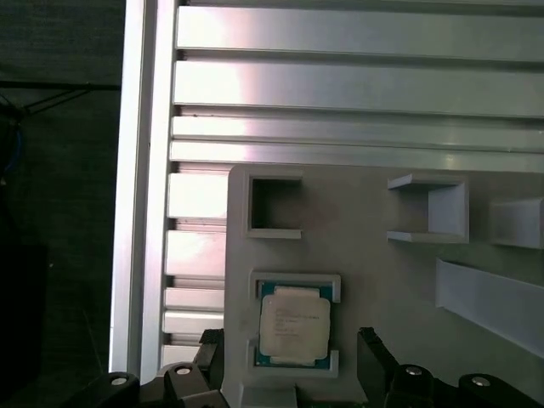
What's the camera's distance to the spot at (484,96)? 234mm.
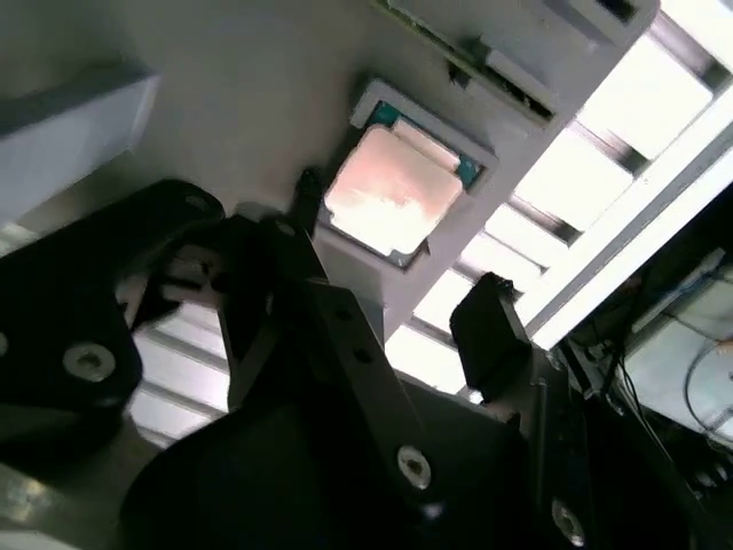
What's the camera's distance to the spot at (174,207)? 96mm.
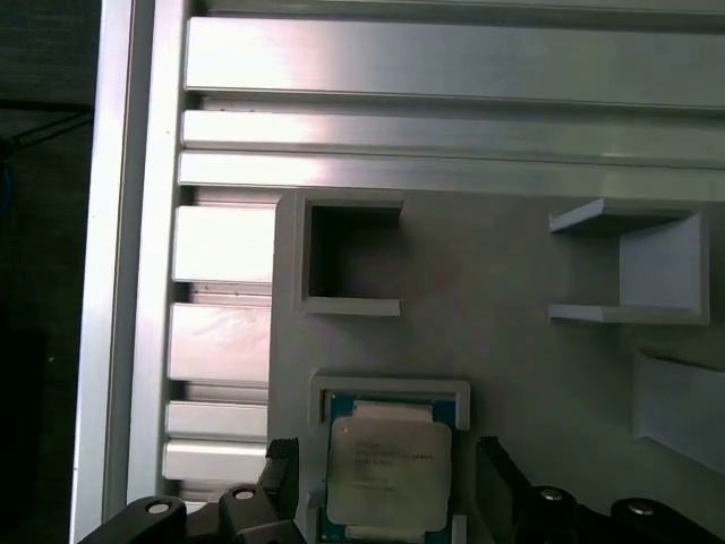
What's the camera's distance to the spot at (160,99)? 186mm.
